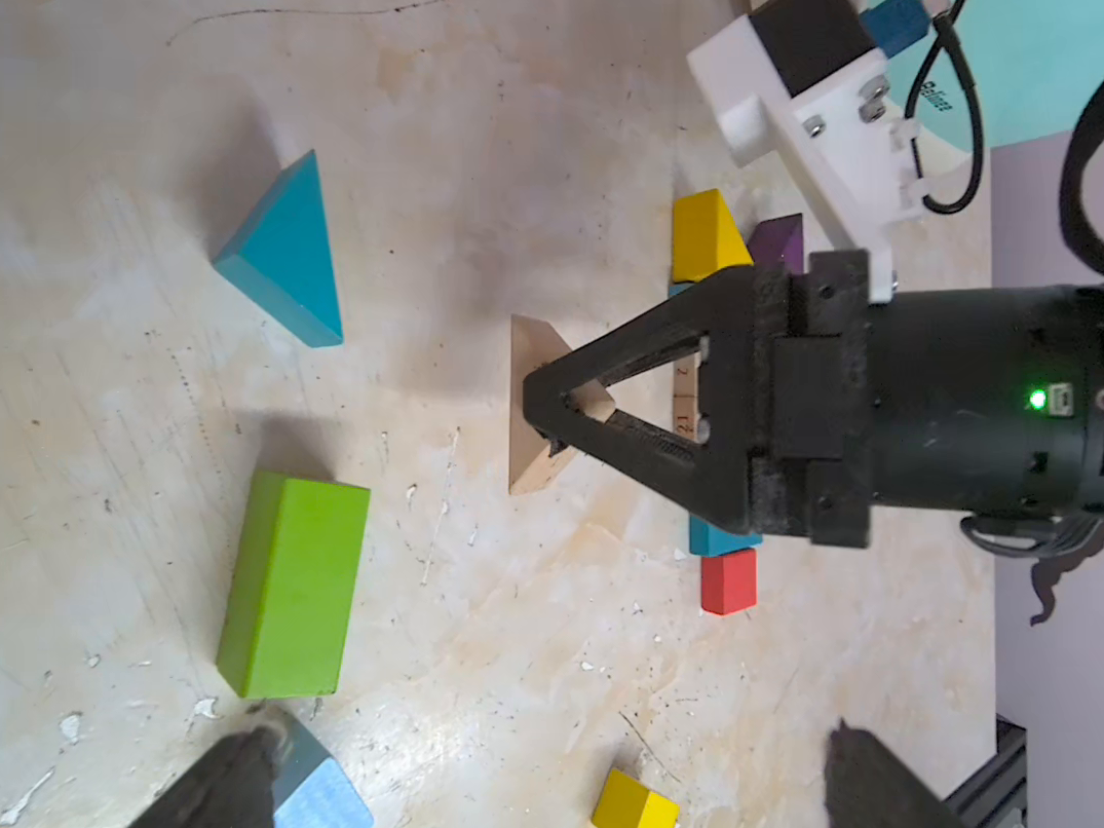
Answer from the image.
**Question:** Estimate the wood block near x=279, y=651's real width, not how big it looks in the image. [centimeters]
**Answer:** approx. 3.7 centimeters

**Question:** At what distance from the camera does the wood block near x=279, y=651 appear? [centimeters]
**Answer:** approx. 20.3 centimeters

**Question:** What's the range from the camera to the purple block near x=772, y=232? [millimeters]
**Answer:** approx. 403 millimeters

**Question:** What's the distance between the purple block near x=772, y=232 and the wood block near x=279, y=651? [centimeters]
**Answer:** approx. 33.3 centimeters

